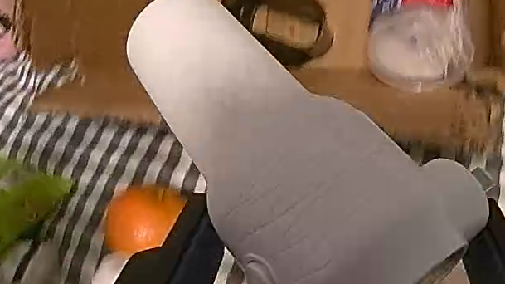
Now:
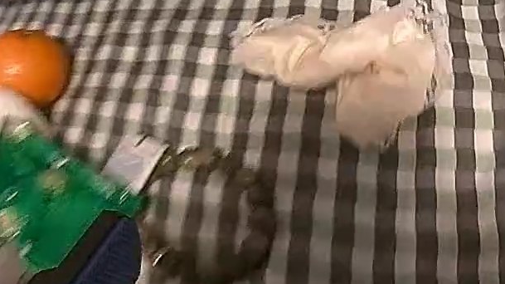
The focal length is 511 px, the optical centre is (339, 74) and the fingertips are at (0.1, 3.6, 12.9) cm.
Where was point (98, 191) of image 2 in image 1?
out of view
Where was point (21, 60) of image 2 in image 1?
[153, 224]
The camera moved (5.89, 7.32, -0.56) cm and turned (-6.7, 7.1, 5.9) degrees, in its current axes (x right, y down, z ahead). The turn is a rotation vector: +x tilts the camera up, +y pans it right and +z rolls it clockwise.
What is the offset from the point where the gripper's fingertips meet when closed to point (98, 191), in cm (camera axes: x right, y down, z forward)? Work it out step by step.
In image 1: out of view, so can't triangulate
Depth: about 21.5 cm
Right of the camera: about -11.3 cm
Down from the camera: about 5.4 cm
From the fingertips = (right, down, depth) - fingertips = (-11.3, 5.4, 21.5) - (0.1, 3.6, 12.9) = (-11.4, 1.8, 8.6) cm
Between the fingers? no
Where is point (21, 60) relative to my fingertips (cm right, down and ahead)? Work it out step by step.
In image 1: (153, 224)
Lens distortion: too large to triangulate
Depth: about 25.6 cm
Right of the camera: about -18.5 cm
Down from the camera: about -0.8 cm
From the fingertips = (right, down, depth) - fingertips = (-18.5, -0.8, 25.6) - (0.1, 3.6, 12.9) = (-18.6, -4.4, 12.7) cm
Between the fingers? no
